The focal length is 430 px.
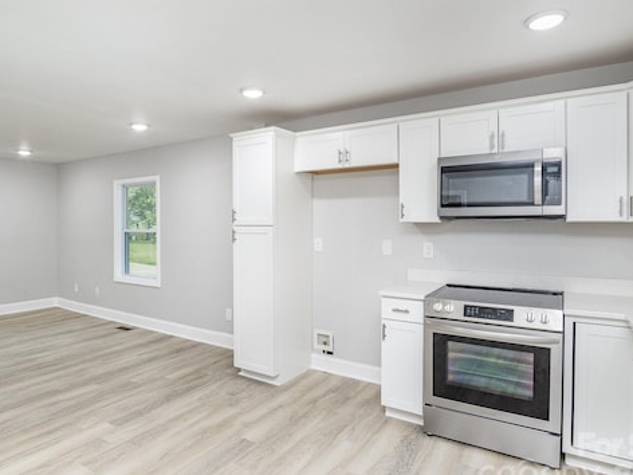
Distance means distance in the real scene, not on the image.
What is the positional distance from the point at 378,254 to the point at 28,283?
5.74 metres

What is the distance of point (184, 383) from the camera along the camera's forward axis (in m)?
3.70

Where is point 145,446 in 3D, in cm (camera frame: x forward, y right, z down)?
(266, -109, 132)

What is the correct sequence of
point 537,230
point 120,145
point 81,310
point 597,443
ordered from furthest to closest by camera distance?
point 81,310
point 120,145
point 537,230
point 597,443

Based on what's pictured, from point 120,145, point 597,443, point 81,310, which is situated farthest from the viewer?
point 81,310

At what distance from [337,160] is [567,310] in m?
1.94

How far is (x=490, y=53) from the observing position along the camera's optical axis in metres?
2.59

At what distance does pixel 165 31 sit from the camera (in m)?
2.17

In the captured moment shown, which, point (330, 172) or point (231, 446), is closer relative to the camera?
point (231, 446)

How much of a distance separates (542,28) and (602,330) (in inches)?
63.6

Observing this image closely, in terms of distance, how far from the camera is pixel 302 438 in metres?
2.82

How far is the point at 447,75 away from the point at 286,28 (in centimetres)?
129

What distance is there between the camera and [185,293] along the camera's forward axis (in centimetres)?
513

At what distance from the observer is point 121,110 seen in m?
3.65

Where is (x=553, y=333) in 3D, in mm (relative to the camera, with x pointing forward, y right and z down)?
(2472, 1300, 529)

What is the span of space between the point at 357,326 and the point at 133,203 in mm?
3786

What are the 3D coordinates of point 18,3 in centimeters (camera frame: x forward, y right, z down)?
(184, -135, -106)

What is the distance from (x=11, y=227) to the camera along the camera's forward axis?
621 centimetres

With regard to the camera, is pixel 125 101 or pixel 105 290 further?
pixel 105 290

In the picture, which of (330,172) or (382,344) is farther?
(330,172)

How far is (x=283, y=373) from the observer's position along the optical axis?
148 inches

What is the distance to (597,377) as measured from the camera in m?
2.44

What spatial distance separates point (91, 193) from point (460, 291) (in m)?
5.51
